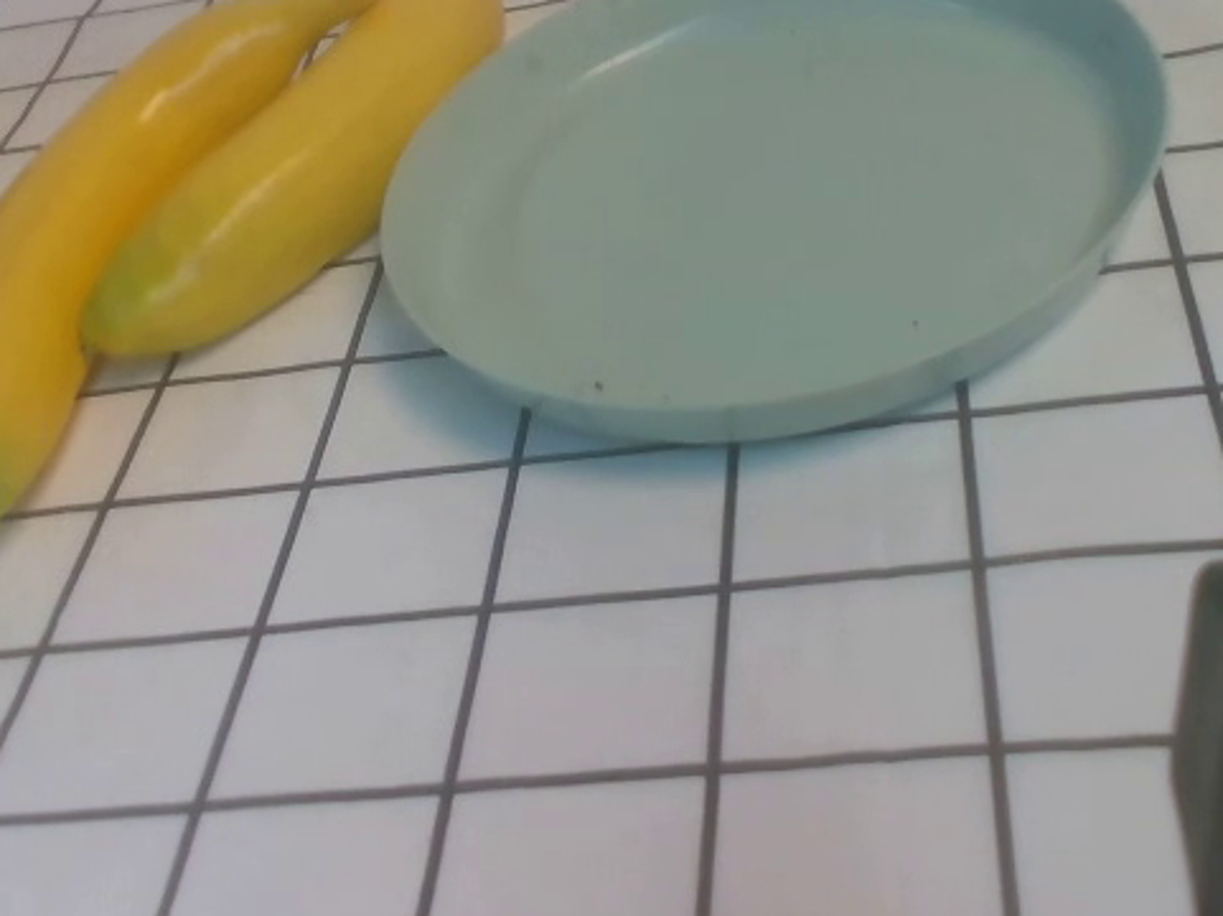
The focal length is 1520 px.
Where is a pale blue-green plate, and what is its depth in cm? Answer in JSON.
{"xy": [766, 194], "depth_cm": 37.6}
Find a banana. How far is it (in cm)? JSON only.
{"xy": [286, 197], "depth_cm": 37.6}
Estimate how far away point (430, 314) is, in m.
0.354
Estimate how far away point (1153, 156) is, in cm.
33.8
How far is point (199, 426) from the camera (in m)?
0.359
